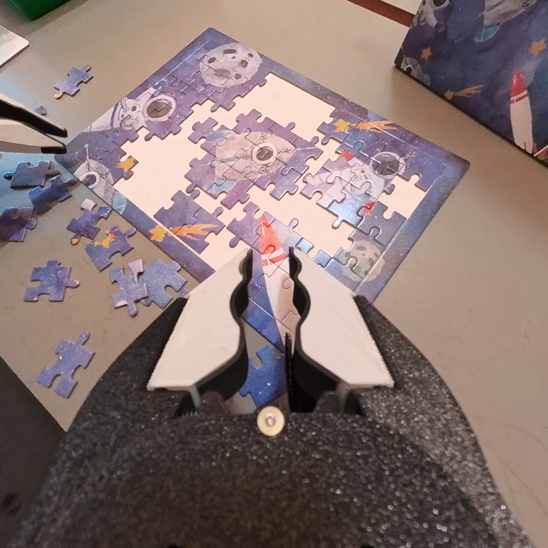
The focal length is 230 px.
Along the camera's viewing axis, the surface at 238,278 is 4.1 in out.
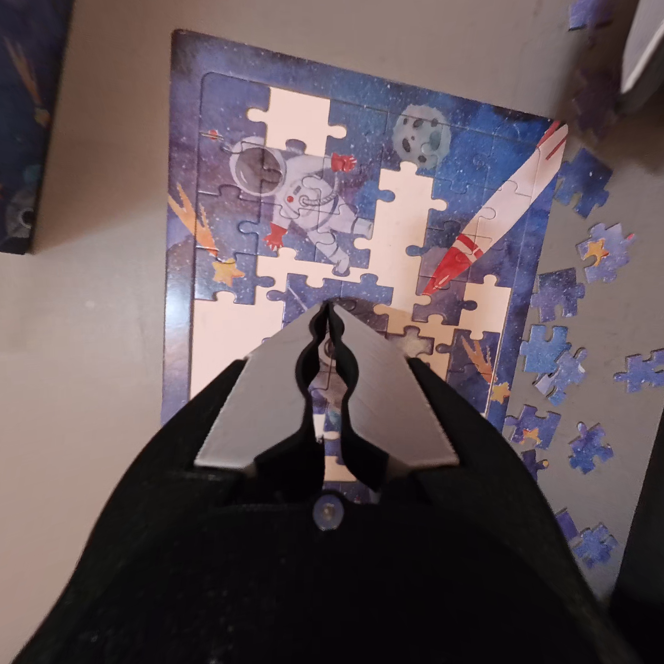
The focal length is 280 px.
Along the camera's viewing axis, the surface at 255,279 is 6.0 in out.
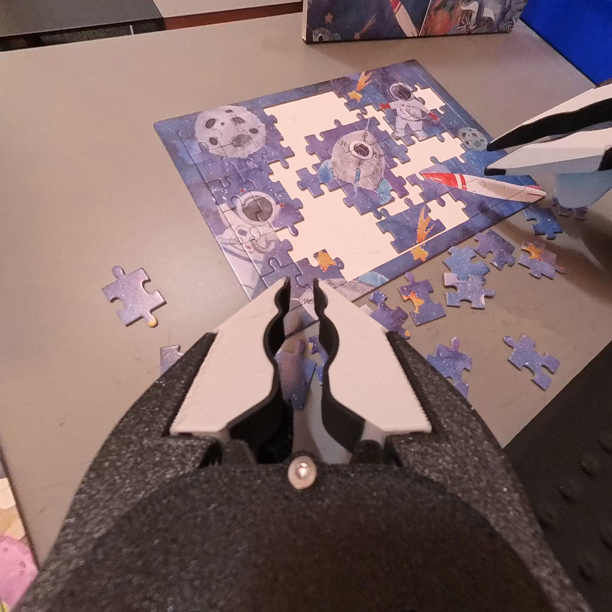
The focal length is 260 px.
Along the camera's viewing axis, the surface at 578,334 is 7.9 in out.
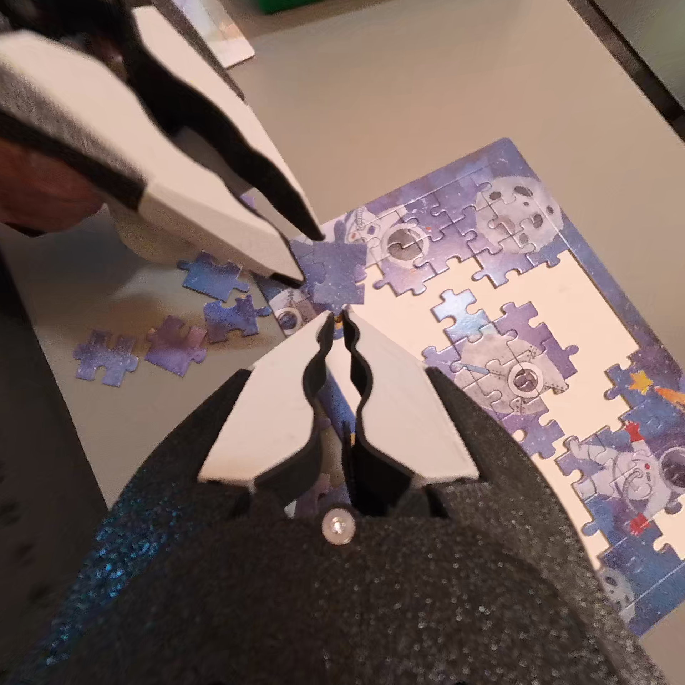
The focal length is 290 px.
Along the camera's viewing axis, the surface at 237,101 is 4.8 in out.
